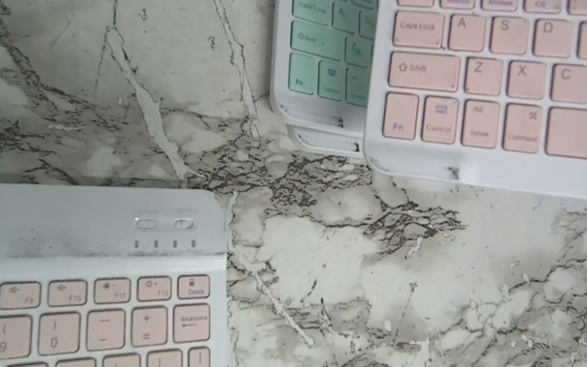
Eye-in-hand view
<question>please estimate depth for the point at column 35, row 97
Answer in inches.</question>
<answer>Roughly 7.3in.</answer>
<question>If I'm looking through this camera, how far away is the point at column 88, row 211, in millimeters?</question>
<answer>Its depth is about 183mm.</answer>
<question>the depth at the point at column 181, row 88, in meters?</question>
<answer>I'd estimate 0.210m.</answer>
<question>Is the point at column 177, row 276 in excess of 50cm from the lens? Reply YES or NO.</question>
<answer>NO</answer>
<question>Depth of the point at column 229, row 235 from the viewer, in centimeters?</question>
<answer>Close to 21.0cm.</answer>
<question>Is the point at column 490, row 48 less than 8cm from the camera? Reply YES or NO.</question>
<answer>NO</answer>
